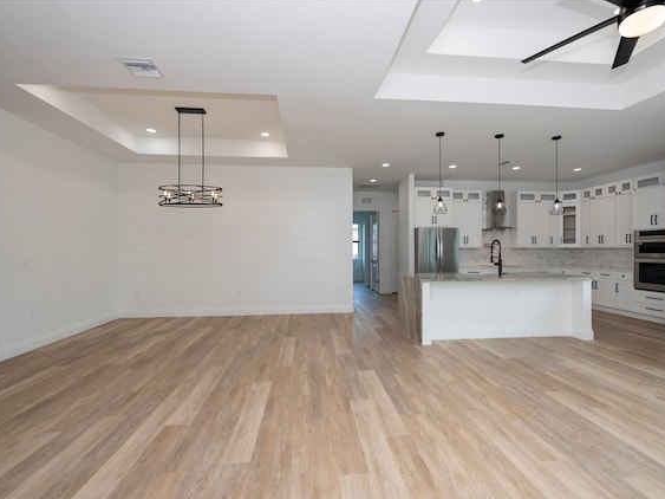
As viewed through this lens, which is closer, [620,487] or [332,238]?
[620,487]

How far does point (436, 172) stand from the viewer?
6.84 meters

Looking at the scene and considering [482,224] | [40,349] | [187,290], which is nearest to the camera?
[40,349]

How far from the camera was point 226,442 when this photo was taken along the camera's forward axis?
2151 millimetres

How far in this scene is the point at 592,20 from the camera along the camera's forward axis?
9.17 ft

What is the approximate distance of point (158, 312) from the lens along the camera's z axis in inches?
242

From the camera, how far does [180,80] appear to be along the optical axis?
3075 millimetres

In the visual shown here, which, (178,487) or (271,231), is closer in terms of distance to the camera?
(178,487)

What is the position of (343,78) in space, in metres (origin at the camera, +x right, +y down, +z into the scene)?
(0.10, -1.66, 2.98)

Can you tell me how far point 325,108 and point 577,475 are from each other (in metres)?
3.84

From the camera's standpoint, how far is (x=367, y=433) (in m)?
2.22

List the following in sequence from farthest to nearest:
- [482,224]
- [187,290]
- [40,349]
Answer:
1. [482,224]
2. [187,290]
3. [40,349]

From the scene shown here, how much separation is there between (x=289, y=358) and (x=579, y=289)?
4334mm

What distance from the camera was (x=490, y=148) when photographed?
5.19 meters

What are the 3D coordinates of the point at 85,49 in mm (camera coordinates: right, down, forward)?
(-2066, -1678, 2593)

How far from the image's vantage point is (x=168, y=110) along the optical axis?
448 cm

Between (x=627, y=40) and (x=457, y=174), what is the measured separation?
16.0 feet

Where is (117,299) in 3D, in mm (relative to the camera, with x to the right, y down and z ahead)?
(-4194, 978, 6039)

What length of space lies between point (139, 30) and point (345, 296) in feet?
17.2

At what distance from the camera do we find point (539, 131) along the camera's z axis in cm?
445

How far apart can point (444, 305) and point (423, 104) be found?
2.75 m

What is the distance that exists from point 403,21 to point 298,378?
3.27 meters

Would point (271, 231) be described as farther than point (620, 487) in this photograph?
Yes
